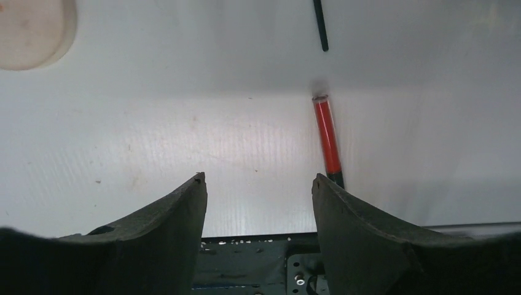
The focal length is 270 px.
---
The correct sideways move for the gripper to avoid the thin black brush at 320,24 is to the left.
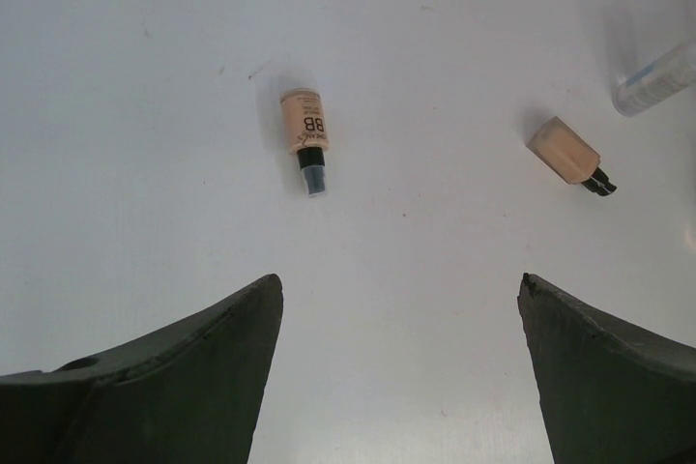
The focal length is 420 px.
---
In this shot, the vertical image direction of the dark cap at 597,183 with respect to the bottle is down.
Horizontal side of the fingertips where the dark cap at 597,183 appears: right
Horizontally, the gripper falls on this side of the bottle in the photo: left
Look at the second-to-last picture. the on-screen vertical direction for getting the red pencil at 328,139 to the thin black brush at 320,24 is up
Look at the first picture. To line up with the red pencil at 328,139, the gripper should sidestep right.
